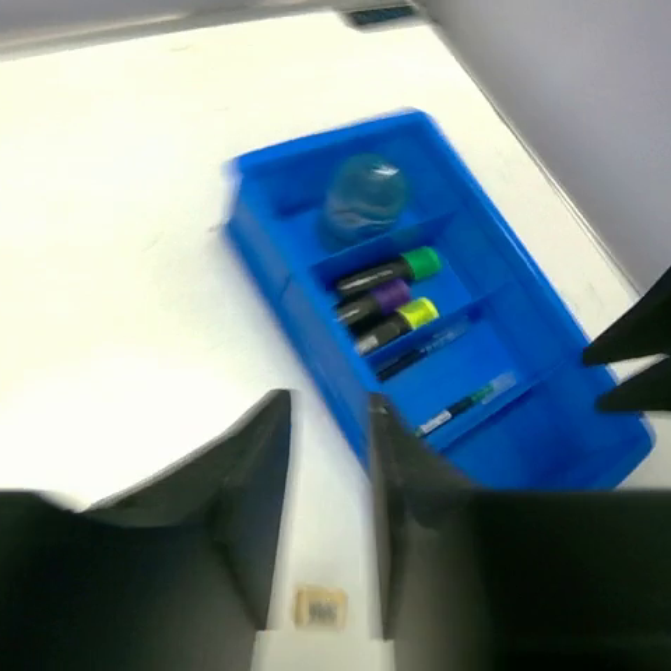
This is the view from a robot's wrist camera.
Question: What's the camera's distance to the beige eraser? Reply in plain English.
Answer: About 36.9 centimeters.

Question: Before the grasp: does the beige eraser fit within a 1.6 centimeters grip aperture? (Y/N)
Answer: N.

